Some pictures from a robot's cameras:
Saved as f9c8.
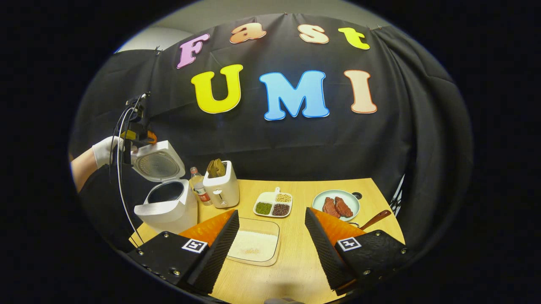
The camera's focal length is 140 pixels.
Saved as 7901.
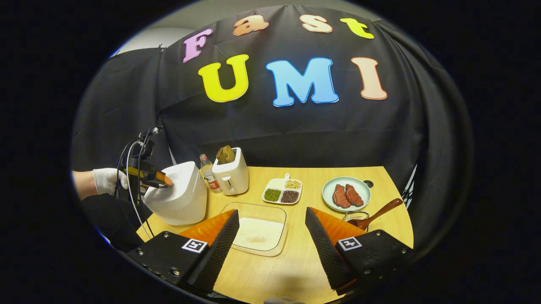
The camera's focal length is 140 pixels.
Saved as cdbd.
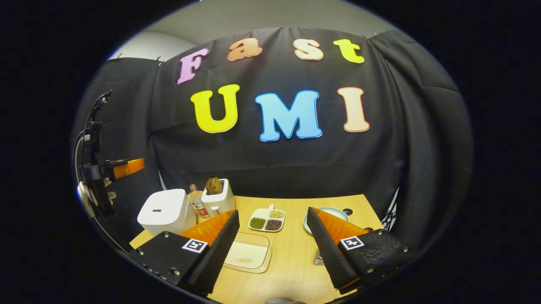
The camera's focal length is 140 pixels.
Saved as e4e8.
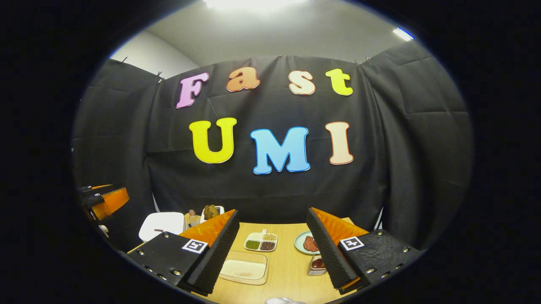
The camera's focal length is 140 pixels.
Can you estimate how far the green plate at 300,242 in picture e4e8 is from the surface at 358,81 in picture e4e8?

Approx. 133.3 centimeters

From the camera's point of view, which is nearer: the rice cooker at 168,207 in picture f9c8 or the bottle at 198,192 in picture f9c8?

The rice cooker

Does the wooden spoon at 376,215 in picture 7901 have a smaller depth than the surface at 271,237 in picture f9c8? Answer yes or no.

Yes

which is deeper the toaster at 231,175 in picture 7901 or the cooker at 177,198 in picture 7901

The toaster

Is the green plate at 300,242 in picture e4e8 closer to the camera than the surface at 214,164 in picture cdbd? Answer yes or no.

Yes

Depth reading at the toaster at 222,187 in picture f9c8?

Approx. 48.3 centimeters

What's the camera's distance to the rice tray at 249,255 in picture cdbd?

Approx. 35.5 centimeters

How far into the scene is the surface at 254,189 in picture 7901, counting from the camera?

Approx. 59.4 centimeters

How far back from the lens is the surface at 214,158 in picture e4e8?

Approx. 81.0 centimeters

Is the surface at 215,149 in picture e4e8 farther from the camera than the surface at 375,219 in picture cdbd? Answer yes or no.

Yes

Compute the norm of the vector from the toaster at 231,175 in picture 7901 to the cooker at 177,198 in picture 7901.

Approx. 23.3 centimeters

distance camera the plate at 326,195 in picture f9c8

Approx. 55.1 centimeters

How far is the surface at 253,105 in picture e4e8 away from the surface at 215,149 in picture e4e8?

Approx. 39.9 centimeters

